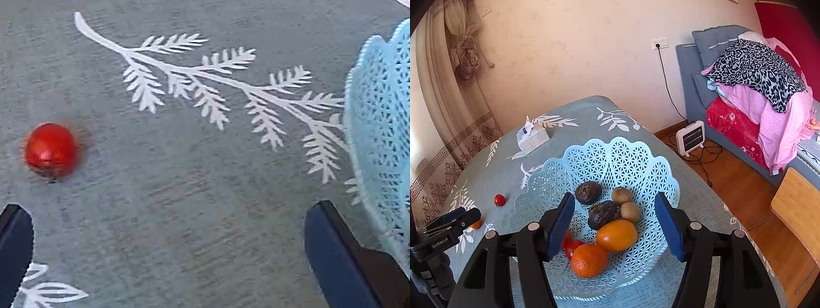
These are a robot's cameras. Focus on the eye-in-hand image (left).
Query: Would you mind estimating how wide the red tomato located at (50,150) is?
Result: 1 inch
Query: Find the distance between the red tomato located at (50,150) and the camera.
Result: 8 inches
